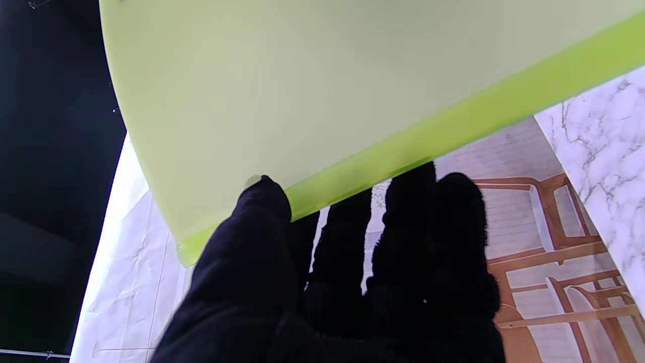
**Is the point at <56, 232> further back in the scene than the point at <600, 123>? Format: JSON**
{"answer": true}

**Which one's nearer, the point at <231, 186> or the point at <134, 177>? Format: JSON**
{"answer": "point at <231, 186>"}

**How far is it from the point at <510, 195> over to the point at <56, 232>, in centimetres? Format: JSON**
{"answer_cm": 289.8}

**Say the depth of the point at <510, 195>. (in centimetres) Format: JSON**
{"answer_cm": 53.2}

**i need the depth for the point at <163, 153>
(in centimetres) Format: JSON**
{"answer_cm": 15.2}

**depth from camera for the point at <56, 245>
(in centimetres) Format: JSON**
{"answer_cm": 203.7}

**Can you measure the point at <56, 245> to the point at <134, 177>, in centimetres? Format: JSON**
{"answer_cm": 192.4}

